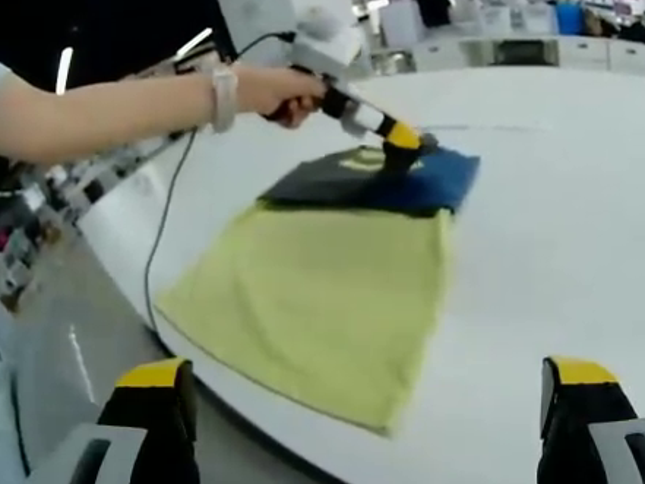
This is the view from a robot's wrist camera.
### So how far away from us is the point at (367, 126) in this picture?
30.9 centimeters.

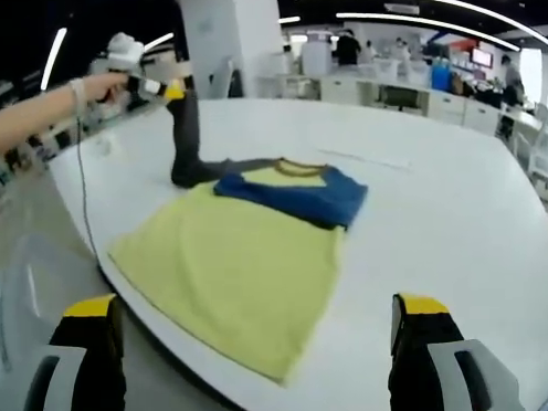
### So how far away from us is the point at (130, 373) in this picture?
19.4 centimeters.

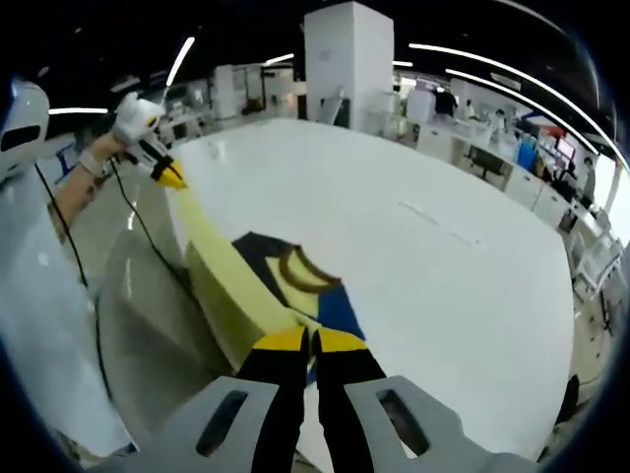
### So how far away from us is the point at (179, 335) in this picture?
28.0 centimeters.

